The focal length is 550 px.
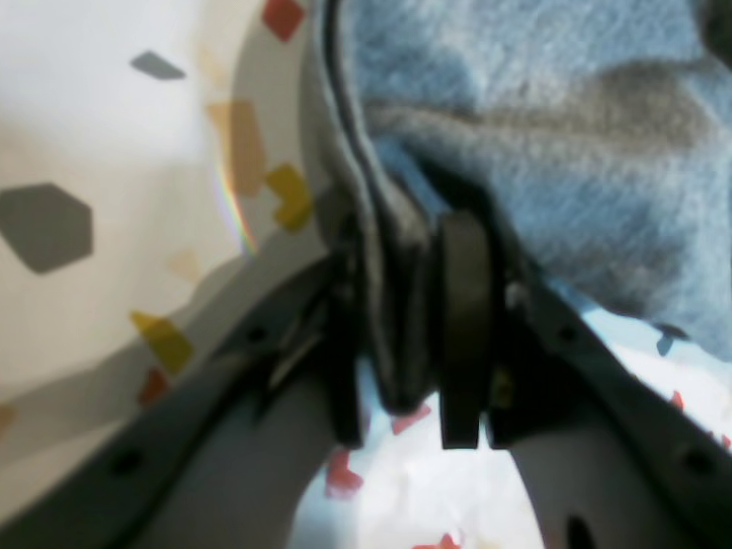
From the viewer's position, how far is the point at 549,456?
0.084 m

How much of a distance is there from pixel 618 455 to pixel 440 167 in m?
0.068

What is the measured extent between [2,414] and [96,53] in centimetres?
5.9

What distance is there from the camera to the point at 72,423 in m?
0.094

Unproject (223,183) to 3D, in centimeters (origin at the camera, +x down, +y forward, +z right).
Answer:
(-1.6, 10.2, -2.5)

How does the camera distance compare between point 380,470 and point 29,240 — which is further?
point 380,470

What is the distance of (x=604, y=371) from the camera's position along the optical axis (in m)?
0.074

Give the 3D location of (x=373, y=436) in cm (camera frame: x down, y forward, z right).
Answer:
(3.4, 11.6, 0.2)

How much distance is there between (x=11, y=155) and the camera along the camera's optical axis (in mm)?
89

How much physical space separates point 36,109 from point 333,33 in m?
0.052

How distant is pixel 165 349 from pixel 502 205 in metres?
0.071

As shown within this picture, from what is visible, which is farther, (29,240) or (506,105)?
(506,105)

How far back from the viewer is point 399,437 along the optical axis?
0.388 ft

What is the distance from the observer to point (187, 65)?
99 mm

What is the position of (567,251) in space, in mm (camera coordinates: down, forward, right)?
(-5, 122, 46)

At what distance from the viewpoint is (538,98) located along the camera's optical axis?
12.2 cm

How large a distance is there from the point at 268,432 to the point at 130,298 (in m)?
0.035

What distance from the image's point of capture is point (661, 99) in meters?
0.127

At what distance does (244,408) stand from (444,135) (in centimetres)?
6.7

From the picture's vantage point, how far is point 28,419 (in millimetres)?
91
